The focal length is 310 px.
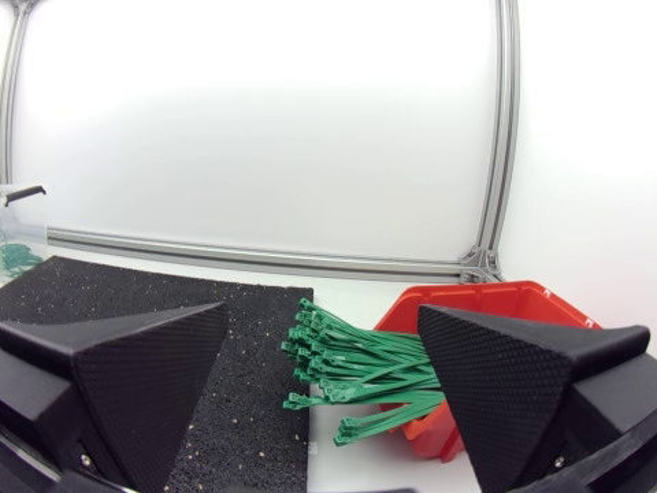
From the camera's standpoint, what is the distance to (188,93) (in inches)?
21.12

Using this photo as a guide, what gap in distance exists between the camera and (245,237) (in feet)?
2.104

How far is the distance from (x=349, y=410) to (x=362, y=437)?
10.5 cm

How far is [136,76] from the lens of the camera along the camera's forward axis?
512mm

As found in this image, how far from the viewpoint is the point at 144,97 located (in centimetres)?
53.1

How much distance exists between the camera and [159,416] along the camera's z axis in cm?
6.0

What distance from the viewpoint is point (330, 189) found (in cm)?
61.4

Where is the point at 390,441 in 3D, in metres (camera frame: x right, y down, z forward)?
(0.061, 0.192, 0.257)

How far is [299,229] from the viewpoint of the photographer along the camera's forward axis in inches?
25.16

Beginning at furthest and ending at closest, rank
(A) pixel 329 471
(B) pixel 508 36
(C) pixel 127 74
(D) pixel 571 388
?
(C) pixel 127 74
(B) pixel 508 36
(A) pixel 329 471
(D) pixel 571 388

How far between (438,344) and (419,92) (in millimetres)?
592

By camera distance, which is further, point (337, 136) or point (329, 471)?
point (337, 136)

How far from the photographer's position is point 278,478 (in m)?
0.201

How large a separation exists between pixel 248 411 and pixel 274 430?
3.5 cm

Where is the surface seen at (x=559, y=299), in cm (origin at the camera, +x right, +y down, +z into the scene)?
(27.8, 6.8, 29.8)

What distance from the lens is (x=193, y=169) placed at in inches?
23.23

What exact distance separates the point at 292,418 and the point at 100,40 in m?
0.853

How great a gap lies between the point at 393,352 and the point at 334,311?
8.94 inches

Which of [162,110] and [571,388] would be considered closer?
[571,388]

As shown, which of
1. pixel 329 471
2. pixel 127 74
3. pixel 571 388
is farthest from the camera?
pixel 127 74

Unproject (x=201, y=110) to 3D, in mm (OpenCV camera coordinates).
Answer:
(-257, -273, 550)

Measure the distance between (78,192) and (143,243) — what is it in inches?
10.11
